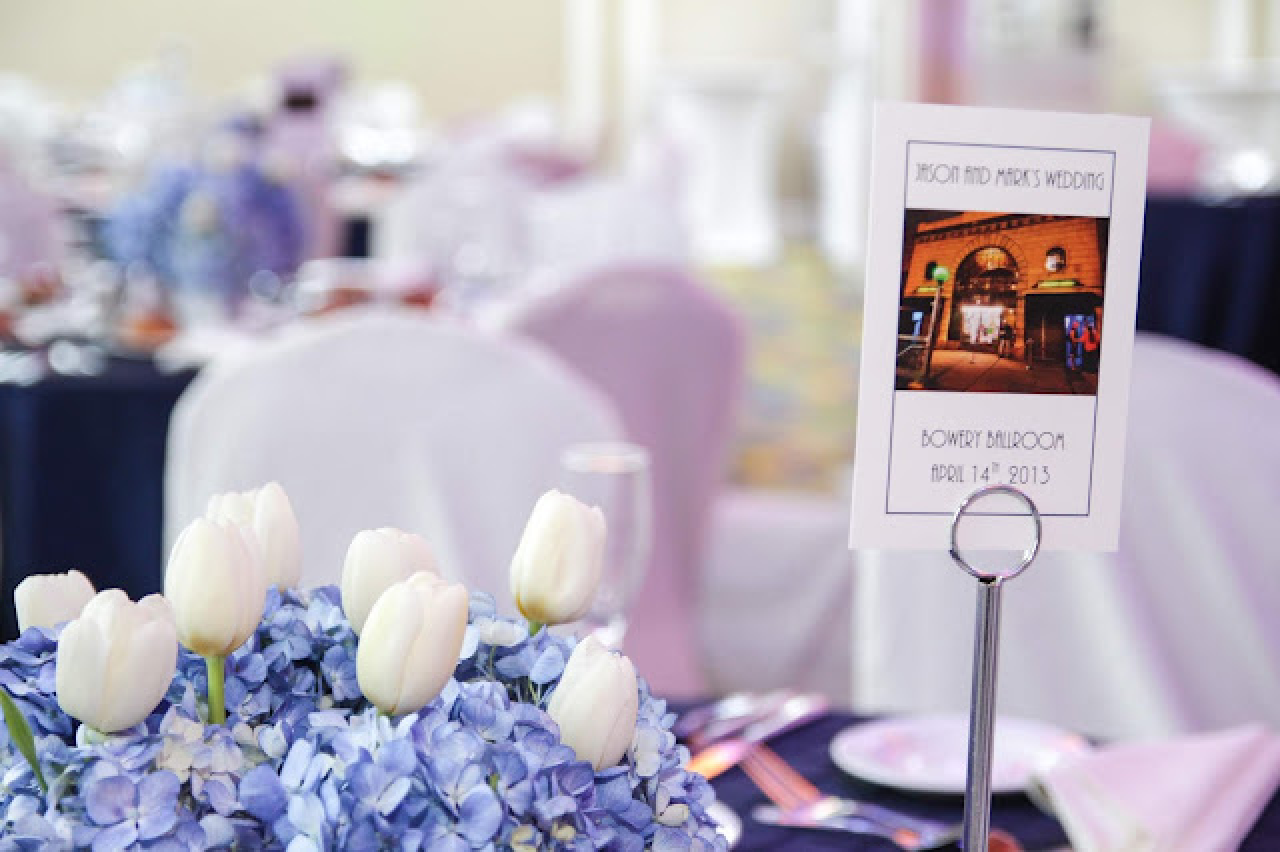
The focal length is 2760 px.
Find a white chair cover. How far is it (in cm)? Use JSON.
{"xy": [385, 437], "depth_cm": 228.6}
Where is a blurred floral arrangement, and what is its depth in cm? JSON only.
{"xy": [211, 223], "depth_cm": 356.2}
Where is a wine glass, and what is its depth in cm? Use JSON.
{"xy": [623, 525], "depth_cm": 175.0}
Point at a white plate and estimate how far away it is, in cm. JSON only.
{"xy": [949, 753], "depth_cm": 183.1}
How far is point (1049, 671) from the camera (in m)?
2.299
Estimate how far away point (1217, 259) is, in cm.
494.0
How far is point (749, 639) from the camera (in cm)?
361.1
